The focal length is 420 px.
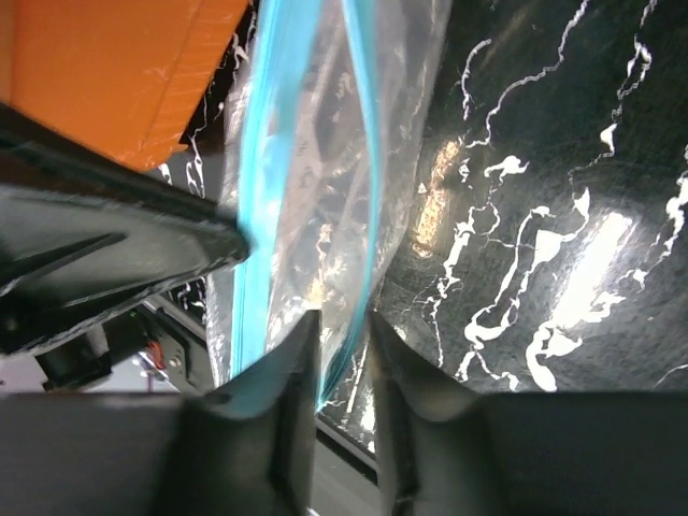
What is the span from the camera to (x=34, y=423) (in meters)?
0.033

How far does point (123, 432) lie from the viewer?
3.2 cm

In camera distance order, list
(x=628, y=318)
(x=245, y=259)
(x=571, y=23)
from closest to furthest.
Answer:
1. (x=245, y=259)
2. (x=571, y=23)
3. (x=628, y=318)

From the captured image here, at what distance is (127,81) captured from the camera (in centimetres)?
24.6

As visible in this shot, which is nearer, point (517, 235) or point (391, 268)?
point (517, 235)

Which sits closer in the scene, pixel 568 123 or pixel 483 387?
pixel 568 123

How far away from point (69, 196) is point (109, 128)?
0.637 ft

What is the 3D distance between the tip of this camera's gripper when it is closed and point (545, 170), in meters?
0.142

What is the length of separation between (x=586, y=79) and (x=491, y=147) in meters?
0.053

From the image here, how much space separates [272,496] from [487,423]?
43mm

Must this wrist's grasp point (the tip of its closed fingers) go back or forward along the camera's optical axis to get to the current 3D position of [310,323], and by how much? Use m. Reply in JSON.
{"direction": "back", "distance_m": 0.022}

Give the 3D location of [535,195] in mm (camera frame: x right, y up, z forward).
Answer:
(101, 36, 226)

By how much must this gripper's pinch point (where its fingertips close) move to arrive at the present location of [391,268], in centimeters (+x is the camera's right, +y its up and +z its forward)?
(3.3, 1.5, 15.1)

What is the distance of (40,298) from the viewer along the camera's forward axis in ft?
0.433

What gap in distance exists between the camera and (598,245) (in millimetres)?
216

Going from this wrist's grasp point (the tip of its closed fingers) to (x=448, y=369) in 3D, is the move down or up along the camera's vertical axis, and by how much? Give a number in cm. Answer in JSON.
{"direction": "down", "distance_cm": 5.7}

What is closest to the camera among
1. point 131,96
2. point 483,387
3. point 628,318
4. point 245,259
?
point 245,259

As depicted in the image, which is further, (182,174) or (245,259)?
(182,174)

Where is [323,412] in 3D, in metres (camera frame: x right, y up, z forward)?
(-0.025, -0.148, 0.416)

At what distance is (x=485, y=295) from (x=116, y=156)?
277mm

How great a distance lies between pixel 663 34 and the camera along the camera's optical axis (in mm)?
173

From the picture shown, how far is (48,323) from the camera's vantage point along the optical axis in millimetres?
133

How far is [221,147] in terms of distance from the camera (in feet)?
1.184

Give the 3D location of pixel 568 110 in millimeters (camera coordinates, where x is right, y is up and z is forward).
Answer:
(107, 74, 202)

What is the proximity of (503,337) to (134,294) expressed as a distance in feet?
0.712

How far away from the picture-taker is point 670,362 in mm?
216

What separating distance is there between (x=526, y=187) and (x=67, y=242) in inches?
8.26
